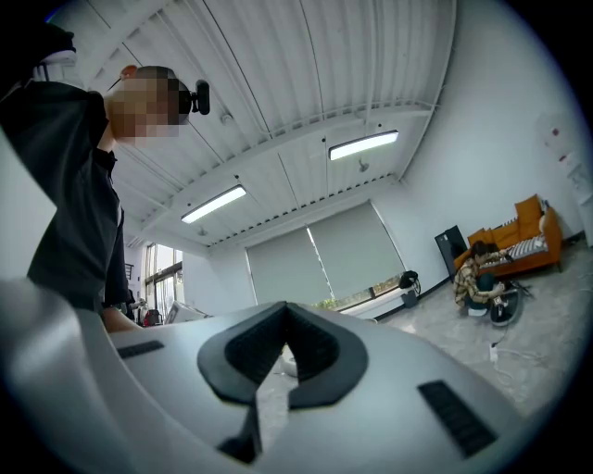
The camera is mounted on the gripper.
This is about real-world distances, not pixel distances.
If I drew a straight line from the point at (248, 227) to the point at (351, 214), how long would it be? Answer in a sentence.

Taking depth into account, the point at (248, 227) and the point at (351, 214) are 2.65 metres apart.

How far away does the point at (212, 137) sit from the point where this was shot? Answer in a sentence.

The depth at the point at (212, 137) is 1.36 metres.

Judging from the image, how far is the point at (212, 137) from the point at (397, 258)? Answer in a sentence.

In the real scene, the point at (212, 137) and the point at (397, 258) are separated by 4.06 metres, point to point.

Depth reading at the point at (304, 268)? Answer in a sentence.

The distance from the camera to the point at (304, 268) is 3.28 metres.

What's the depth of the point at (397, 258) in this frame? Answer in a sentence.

From the lens, the point at (397, 258) is about 2.74 metres away.

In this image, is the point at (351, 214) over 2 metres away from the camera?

yes

